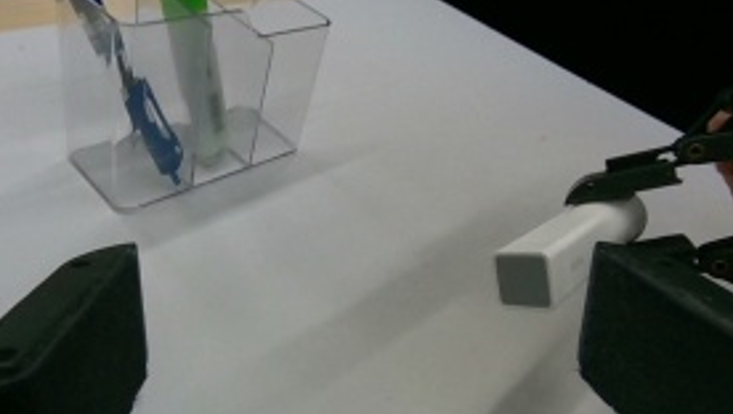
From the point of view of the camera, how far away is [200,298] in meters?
0.257

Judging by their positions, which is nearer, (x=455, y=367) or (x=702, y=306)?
(x=702, y=306)

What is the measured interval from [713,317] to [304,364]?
0.629 feet

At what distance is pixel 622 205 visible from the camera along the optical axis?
0.756ft

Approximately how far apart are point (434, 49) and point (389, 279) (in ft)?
1.065

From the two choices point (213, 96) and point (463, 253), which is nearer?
point (213, 96)

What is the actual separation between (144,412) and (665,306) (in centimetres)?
18.8

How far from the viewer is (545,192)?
0.413 m

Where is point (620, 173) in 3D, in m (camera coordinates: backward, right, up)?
(-0.227, 0.095, 0.012)

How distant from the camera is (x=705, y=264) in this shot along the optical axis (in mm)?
231

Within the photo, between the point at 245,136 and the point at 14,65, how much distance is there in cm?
17.2

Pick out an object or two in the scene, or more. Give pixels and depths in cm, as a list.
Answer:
- tube [564,245]: 18.9 cm

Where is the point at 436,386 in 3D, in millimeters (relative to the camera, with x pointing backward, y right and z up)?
(-257, 31, -80)

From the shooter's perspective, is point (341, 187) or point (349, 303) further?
point (341, 187)

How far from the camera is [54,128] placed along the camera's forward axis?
0.319 metres

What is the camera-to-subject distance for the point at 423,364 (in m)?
0.265

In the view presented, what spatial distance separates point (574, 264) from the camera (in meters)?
0.193

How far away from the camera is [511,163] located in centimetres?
43.3
